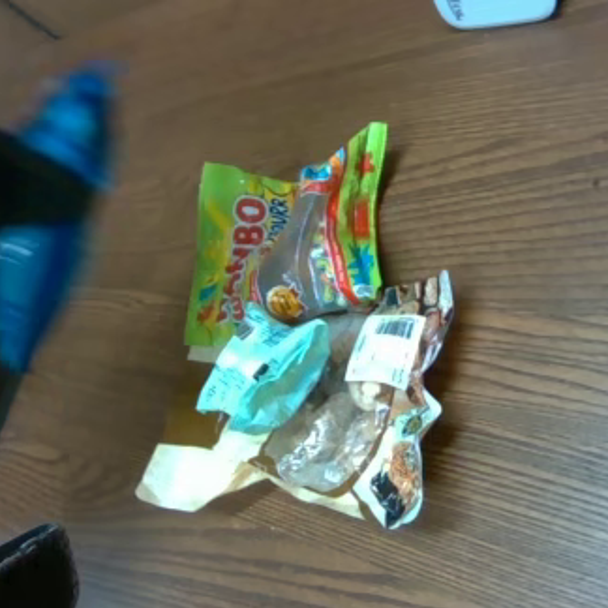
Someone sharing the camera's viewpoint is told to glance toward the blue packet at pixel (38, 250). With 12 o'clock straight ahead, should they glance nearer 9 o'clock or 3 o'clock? 9 o'clock.
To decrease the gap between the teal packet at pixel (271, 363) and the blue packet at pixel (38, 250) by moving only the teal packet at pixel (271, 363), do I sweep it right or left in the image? Left.
